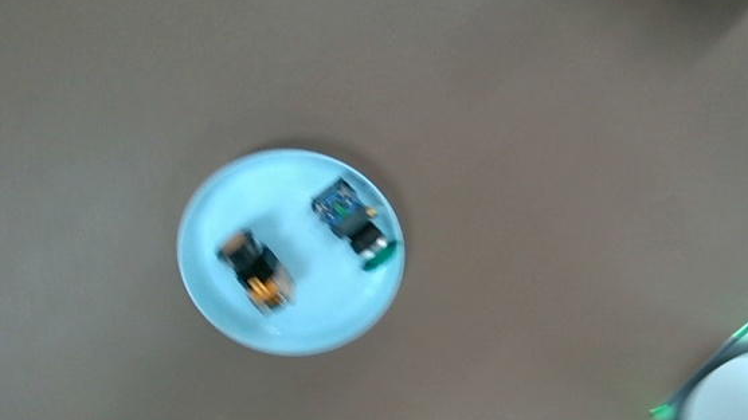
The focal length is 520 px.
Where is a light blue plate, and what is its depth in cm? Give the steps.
Pixel: (263, 192)
Edge pixels: (177, 252), (403, 252)
Size in pixels = 403 − 177 = 226 px
True size ≈ 18.6 cm
Depth = focal length × true size / size in pixels = 520 × 18.6 / 226 = 42.8 cm
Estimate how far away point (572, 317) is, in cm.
54.2
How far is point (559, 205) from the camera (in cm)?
49.5
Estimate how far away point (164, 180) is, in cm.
41.5
